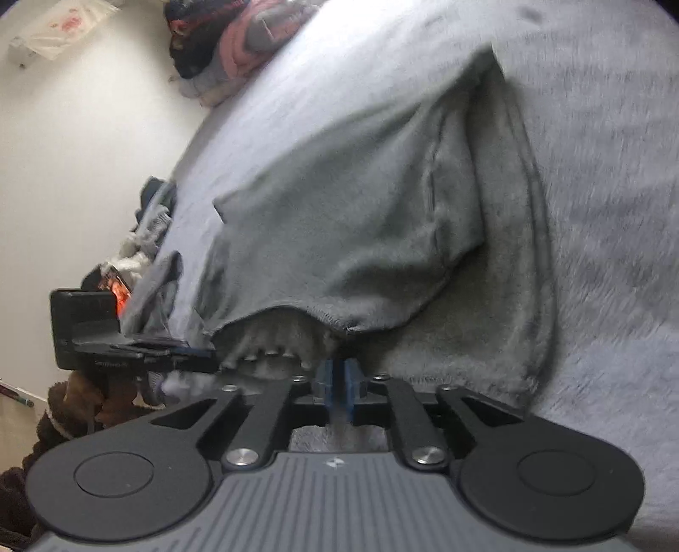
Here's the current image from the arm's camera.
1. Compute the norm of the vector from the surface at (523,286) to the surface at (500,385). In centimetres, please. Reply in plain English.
Straight-line distance, the surface at (523,286) to the surface at (500,385): 4.6 centimetres.
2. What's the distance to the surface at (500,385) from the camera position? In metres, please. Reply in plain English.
The surface at (500,385) sits 0.111 metres from the camera.
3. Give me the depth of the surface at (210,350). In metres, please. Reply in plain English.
In camera coordinates, the surface at (210,350) has a depth of 0.278 metres.
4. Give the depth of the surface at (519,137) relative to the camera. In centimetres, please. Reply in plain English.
The estimated depth of the surface at (519,137) from the camera is 15.0 centimetres.
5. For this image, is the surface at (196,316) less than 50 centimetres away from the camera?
yep
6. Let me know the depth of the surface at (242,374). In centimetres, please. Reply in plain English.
Relative to the camera, the surface at (242,374) sits at a depth of 24.6 centimetres.
